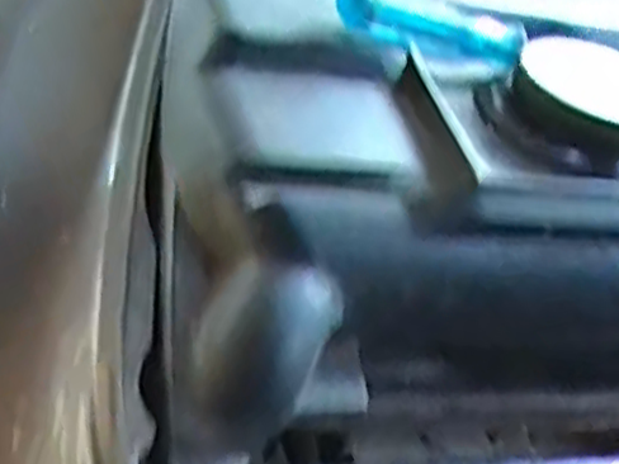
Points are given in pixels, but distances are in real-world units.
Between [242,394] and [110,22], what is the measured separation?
0.187 m

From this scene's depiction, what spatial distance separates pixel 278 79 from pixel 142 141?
0.045 meters

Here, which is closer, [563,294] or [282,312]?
[282,312]

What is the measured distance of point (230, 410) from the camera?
22.7cm

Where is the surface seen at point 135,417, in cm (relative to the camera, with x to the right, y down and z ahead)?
(-4.3, 4.6, 22.2)

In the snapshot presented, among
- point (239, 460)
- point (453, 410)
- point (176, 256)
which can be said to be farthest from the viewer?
point (453, 410)

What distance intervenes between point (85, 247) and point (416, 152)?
9.8 cm

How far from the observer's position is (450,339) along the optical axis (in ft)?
0.840

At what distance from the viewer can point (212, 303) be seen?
239 mm

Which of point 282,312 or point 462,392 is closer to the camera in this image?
point 282,312

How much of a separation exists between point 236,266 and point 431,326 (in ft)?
0.188

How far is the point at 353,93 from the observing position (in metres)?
0.278

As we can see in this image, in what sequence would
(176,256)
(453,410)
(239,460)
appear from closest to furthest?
(239,460) < (176,256) < (453,410)

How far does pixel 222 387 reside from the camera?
9.01 inches

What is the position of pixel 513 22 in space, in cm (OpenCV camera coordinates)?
(7.0, -7.3, 31.2)

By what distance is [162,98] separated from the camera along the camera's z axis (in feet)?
0.922

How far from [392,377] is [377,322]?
0.079 feet

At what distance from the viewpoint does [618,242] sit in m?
0.264

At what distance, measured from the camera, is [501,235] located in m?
0.249

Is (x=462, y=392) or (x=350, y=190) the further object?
(x=462, y=392)

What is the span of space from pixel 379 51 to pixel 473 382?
0.109 meters

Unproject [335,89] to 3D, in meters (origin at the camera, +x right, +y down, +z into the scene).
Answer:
(0.008, -0.044, 0.277)

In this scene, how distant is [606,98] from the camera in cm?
28.8
